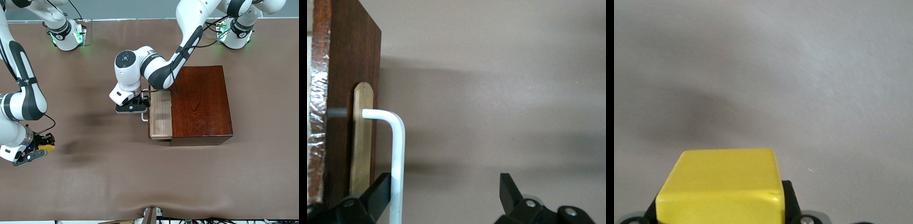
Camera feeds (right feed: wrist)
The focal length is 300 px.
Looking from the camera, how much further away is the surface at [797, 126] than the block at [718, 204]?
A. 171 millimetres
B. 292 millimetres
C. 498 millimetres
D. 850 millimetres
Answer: A
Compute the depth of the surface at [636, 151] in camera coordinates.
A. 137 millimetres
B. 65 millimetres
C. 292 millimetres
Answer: C
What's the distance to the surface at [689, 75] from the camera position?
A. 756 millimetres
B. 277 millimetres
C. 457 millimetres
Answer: B
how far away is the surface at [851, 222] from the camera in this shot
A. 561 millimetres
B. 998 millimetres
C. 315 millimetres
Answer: C
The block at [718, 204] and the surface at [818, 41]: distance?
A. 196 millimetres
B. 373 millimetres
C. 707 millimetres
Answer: A
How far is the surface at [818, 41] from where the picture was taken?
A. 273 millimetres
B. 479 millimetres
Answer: A
